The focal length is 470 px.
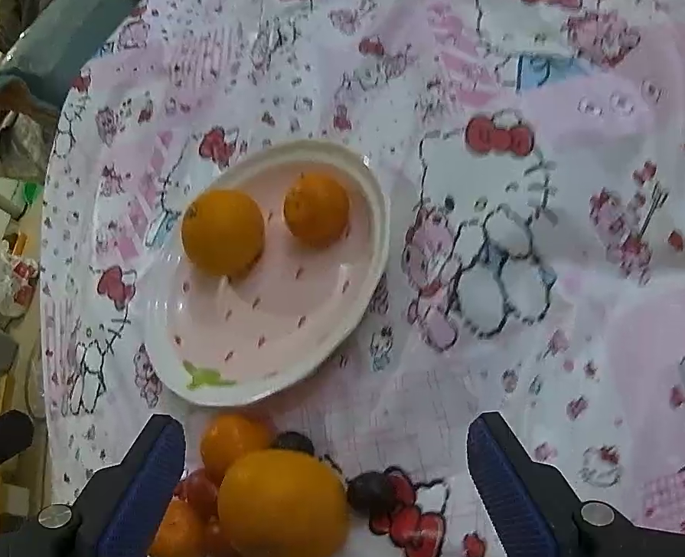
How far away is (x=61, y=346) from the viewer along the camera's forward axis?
45.2cm

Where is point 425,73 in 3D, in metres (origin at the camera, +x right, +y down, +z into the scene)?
(0.062, -0.152, 0.324)

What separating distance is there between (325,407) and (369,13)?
14.45 inches

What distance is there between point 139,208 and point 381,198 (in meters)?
0.265

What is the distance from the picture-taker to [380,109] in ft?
1.107

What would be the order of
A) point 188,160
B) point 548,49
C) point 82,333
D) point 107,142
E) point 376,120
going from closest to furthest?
point 548,49, point 376,120, point 82,333, point 188,160, point 107,142

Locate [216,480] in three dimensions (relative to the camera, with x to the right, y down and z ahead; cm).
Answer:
(-7.0, 11.3, 24.1)

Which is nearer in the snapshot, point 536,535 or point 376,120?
point 536,535

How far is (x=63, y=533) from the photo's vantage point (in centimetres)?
6.4

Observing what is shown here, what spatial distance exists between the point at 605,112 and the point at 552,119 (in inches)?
1.30

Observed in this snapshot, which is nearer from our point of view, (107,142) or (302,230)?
(302,230)

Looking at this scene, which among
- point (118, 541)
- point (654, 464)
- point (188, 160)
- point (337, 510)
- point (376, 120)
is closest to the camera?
point (118, 541)

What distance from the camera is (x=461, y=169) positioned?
265mm

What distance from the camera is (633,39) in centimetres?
23.0

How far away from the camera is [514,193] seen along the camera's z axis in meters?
0.235

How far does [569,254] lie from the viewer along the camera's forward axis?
22.0 centimetres

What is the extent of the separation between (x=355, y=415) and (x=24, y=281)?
2.020 meters

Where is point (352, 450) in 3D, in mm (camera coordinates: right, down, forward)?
(6, 89, 233)

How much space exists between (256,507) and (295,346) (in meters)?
0.108

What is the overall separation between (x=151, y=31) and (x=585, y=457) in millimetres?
662

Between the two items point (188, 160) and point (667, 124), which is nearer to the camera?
point (667, 124)

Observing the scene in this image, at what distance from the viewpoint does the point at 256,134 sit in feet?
1.278

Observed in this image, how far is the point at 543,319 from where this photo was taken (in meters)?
0.212
